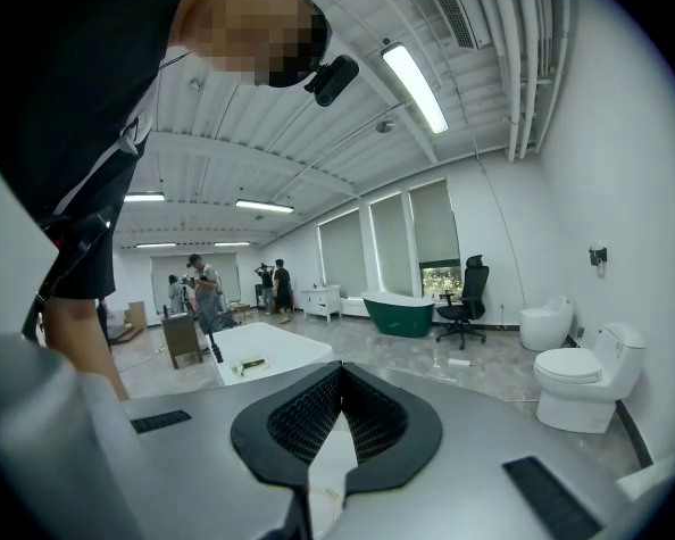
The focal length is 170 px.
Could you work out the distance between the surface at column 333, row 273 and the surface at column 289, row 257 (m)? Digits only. 1.99
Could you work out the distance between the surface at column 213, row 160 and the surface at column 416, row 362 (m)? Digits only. 3.61
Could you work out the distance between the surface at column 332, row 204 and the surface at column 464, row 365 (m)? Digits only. 3.67
